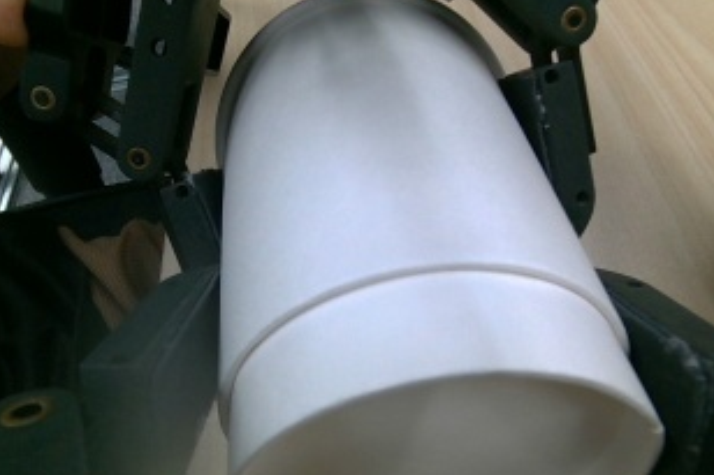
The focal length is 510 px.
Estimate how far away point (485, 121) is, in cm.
8.2
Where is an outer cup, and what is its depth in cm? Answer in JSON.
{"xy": [439, 418], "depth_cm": 6.5}
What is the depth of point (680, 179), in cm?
18.6
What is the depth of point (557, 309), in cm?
6.1
